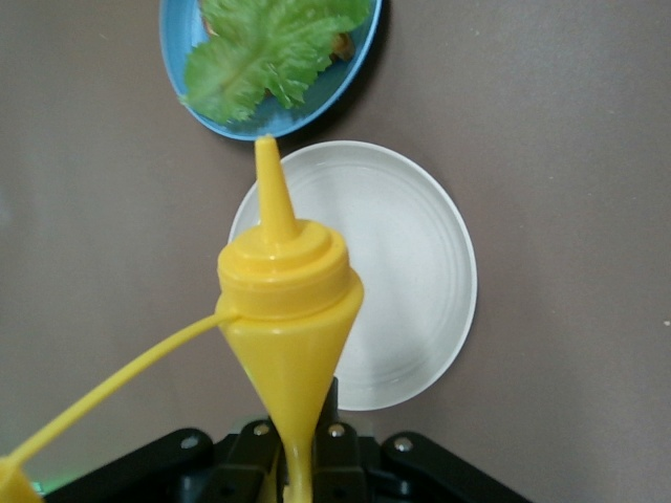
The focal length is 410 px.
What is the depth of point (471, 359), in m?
0.290
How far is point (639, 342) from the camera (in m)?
0.248
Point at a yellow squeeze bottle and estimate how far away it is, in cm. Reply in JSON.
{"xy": [291, 290], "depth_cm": 10.1}
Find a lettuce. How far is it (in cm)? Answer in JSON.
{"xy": [271, 44], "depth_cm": 30.6}
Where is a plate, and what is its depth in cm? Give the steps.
Position in the image: (404, 231)
Endpoints: (362, 143), (421, 391)
Size in the image = √((421 − 362)² + (391 − 143)²) = 255 px
Physical size ≈ 18.1 cm
Distance = focal length × physical size ÷ size in the image = 410 × 18.1 ÷ 255 = 29.1 cm
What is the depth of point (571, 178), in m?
0.259
